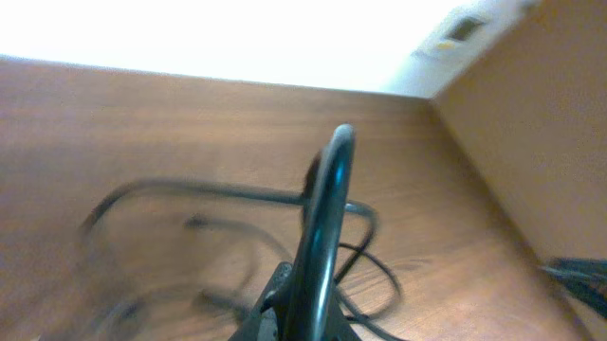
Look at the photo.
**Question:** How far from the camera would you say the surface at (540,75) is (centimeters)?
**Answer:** roughly 72.0 cm

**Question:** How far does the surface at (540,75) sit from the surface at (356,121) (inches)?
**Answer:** roughly 18.1 in

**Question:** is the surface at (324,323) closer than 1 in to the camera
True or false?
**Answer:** false

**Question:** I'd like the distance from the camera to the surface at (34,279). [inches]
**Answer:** roughly 11.5 in

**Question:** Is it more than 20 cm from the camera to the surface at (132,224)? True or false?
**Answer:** true

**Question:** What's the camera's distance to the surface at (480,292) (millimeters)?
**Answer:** roughly 574 mm

